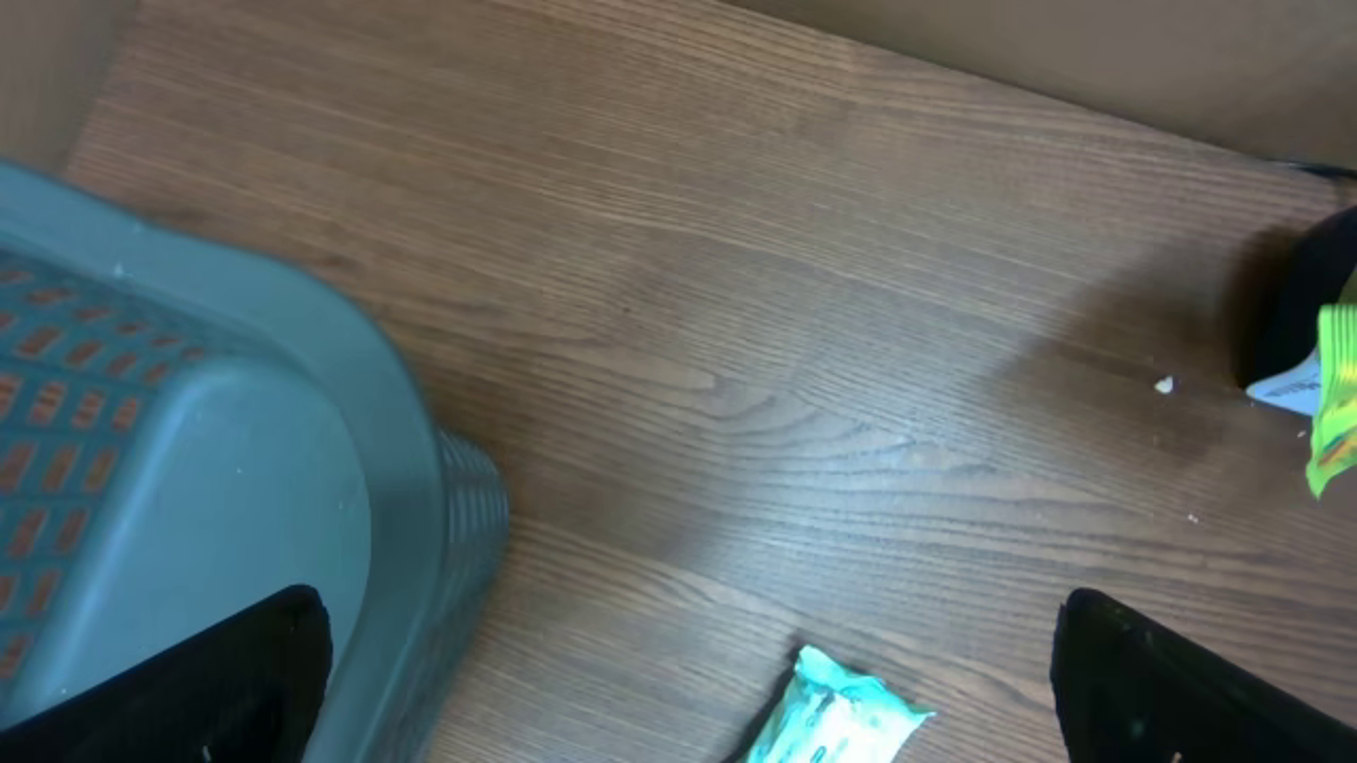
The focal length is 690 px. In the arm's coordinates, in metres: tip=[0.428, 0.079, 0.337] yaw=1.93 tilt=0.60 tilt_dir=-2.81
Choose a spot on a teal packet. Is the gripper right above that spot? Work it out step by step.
Teal packet: pixel (840, 721)
Spot straight below the gripper: (670, 517)
Error right in the image ≈ 0.097 m
Error up in the image ≈ -0.111 m
Image right, in the arm's axes = (cos(yaw), sin(yaw)) = (cos(1.93), sin(1.93)) = (-0.352, 0.936)
Image up, in the arm's axes = (-sin(yaw), cos(yaw)) = (-0.936, -0.352)
Move = error right × image right + error up × image up = 0.097 × (-0.352, 0.936) + (-0.111) × (-0.936, -0.352) = (0.070, 0.130) m
Target = tip + move = (0.428, 0.079) + (0.070, 0.130) = (0.498, 0.209) m
Length of the move = √(0.070² + 0.130²) = 0.148 m
Lined up (within 0.02 m)? 0.148 ≥ 0.02, so no
